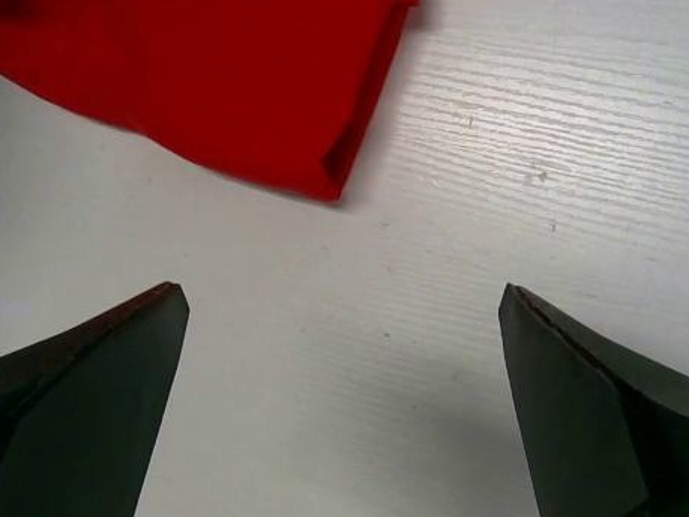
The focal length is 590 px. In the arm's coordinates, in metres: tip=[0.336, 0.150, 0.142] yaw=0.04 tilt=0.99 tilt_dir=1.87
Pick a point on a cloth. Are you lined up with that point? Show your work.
Cloth: at (224, 23)
Spot straight below the gripper: (453, 285)
Error right in the picture ≈ -0.115 m
Error up in the picture ≈ 0.132 m
Picture right, in the arm's axes = (cos(yaw), sin(yaw)) = (cos(0.04), sin(0.04)) = (0.999, 0.040)
Picture up, in the arm's axes = (-sin(yaw), cos(yaw)) = (-0.040, 0.999)
Move = error right × picture right + error up × picture up = -0.115 × (0.999, 0.040) + 0.132 × (-0.040, 0.999) = (-0.120, 0.127) m
Goal = tip + move = (0.336, 0.150) + (-0.120, 0.127) = (0.216, 0.277) m
Length of the move = √((-0.120)² + 0.127²) = 0.175 m
Lined up (within 0.02 m)? 0.175 ≥ 0.02, so no
